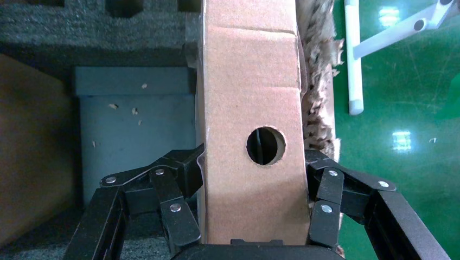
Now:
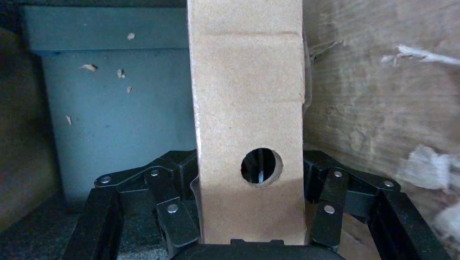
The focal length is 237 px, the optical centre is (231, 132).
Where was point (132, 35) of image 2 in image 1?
[145, 85]
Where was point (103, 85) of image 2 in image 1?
[121, 119]
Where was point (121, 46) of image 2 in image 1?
[136, 92]
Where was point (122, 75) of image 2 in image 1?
[135, 112]
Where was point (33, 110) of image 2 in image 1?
[66, 136]
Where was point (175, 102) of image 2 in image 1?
[173, 132]
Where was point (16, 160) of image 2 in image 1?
[51, 173]
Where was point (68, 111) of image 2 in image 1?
[94, 137]
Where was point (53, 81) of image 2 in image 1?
[86, 115]
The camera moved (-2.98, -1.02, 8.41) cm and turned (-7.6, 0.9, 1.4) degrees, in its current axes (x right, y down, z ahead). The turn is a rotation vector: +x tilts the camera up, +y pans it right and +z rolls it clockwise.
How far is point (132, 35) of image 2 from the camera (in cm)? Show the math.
Same point in image 1: (145, 85)
Lens distortion: small
Corrected for the turn = (145, 85) rotated by (7.6, -0.9, -1.4) degrees = (136, 53)
Shift in y = 53 − 35 = 18 px
Pixels from centre = 53 − 132 = -79 px
Depth = (focal length × move down − pixels from centre × move ahead) ÷ shift = (237 × (-1.02) − (-79) × 8.41) ÷ 18 = (-241.74 − (-664.39)) ÷ 18 = 422.65 ÷ 18 = 23.5 cm
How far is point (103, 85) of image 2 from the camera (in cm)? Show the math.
Same point in image 1: (121, 119)
Lens distortion: small
Corrected for the turn = (121, 119) rotated by (7.6, -0.9, -1.4) degrees = (114, 90)
Shift in x = 114 − 103 = 11 px
Pixels from centre = 114 − 231 = -117 px
Depth = (focal length × move right − pixels from centre × move ahead) ÷ shift = (237 × (-2.98) − (-117) × 8.41) ÷ 11 = (-706.26 − (-983.97)) ÷ 11 = 277.71 ÷ 11 = 25.2 cm
